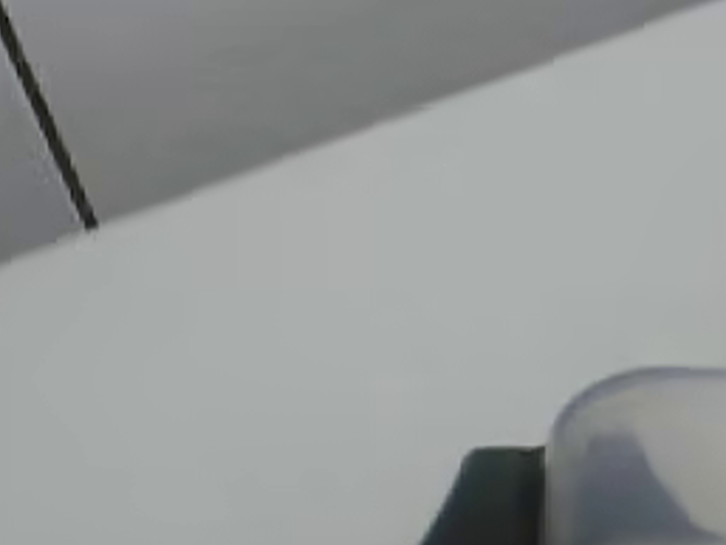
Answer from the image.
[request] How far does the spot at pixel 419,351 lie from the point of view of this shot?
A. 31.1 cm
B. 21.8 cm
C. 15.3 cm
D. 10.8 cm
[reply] A.
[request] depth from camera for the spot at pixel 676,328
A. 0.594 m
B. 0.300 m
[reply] B.
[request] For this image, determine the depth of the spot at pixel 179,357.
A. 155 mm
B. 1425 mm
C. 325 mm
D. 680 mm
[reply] C.
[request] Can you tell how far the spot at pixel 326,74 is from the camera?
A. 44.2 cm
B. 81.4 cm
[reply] A.
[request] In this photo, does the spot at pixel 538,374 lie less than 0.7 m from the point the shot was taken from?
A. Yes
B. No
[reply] A.
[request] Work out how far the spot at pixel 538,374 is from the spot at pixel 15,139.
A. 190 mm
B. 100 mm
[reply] A.
